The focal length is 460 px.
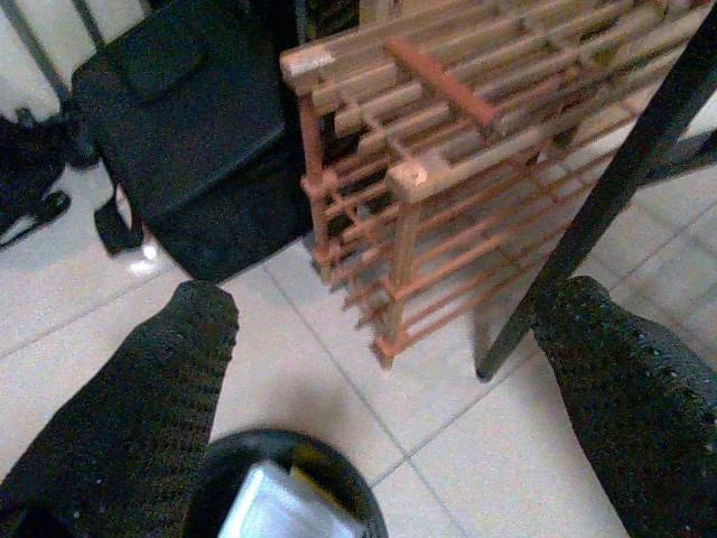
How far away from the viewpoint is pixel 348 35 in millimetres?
453

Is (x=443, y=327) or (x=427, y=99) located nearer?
(x=427, y=99)

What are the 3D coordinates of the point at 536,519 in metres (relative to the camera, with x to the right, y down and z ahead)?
(0.248, 0.363, 0.637)

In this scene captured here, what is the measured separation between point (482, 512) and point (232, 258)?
569mm

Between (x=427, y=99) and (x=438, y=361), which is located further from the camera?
(x=438, y=361)

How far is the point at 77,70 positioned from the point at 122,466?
93.8 cm

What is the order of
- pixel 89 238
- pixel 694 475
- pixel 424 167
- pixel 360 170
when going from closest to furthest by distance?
pixel 694 475 < pixel 424 167 < pixel 360 170 < pixel 89 238

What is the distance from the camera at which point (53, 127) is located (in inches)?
37.46

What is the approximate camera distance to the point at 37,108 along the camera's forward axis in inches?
41.02

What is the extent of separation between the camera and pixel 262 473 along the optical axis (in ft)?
1.612

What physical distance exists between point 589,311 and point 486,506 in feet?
2.181

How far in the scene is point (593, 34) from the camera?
1.615 feet

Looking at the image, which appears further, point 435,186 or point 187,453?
point 435,186

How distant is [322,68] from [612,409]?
434mm

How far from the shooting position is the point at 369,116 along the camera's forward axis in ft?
1.360

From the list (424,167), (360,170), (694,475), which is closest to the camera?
(694,475)

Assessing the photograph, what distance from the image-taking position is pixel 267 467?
49.7cm

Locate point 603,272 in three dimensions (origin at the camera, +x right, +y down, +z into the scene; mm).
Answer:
(445, 20, 828)

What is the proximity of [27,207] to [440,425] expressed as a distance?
899 mm

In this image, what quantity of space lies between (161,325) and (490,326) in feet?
2.472

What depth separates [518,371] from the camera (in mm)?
739

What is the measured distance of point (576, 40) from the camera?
479 mm

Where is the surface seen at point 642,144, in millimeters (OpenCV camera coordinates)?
(214, -90, 344)
